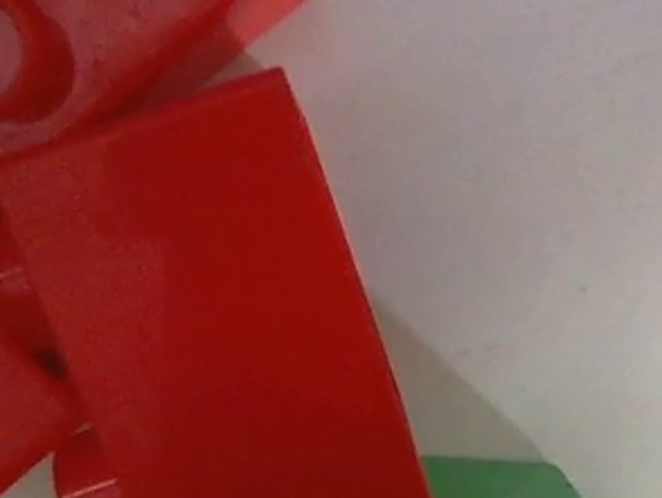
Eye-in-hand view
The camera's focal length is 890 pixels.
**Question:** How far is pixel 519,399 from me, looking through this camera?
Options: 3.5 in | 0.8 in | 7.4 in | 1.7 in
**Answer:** 3.5 in

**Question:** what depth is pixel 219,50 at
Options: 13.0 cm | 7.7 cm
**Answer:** 7.7 cm

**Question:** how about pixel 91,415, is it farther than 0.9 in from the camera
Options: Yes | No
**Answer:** Yes

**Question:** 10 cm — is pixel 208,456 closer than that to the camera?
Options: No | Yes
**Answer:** Yes

